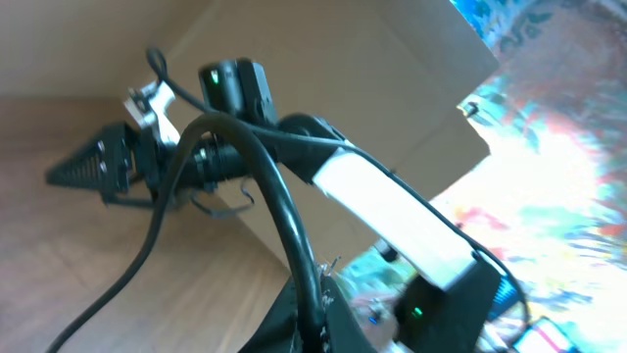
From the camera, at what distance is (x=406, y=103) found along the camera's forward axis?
0.818 metres

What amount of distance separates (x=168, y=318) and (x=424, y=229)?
46.6 cm

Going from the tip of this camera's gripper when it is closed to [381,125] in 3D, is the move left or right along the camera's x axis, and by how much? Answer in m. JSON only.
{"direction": "right", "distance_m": 0.179}

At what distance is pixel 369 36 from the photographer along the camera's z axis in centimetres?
79.2

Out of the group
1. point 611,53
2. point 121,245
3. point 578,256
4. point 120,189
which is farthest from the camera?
point 578,256

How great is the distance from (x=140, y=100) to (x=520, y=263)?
2627 millimetres

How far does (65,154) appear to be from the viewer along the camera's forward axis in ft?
2.001

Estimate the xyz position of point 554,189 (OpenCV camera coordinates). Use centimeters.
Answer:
(165.6, 8.5, 216.1)

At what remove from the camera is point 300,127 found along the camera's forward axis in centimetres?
31.7

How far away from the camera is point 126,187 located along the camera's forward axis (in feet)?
0.943

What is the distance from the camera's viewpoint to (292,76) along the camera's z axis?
33.25 inches

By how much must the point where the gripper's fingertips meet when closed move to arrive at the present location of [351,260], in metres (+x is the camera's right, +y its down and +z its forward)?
(0.109, 0.209, 0.834)

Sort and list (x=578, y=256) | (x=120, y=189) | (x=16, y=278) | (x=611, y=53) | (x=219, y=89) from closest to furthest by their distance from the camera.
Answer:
(x=120, y=189)
(x=219, y=89)
(x=16, y=278)
(x=611, y=53)
(x=578, y=256)

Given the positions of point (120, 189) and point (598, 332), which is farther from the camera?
point (598, 332)

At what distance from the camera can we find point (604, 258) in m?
2.180

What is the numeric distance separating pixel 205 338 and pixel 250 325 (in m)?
0.129

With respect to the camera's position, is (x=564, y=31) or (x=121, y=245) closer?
(x=121, y=245)

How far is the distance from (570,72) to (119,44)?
250.4 cm

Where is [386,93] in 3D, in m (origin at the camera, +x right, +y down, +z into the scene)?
(0.187, -0.216, 0.820)

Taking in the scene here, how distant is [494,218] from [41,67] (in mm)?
2498

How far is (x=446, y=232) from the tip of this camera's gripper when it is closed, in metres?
0.270

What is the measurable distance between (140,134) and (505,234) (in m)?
2.513

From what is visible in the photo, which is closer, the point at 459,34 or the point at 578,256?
the point at 459,34

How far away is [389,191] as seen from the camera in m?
0.335

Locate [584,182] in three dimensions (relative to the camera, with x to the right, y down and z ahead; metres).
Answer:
(1.830, 0.037, 2.126)

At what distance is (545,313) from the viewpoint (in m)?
2.263

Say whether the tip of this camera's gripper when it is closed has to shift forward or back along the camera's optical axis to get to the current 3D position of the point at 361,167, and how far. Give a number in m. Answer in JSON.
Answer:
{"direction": "forward", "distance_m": 0.239}
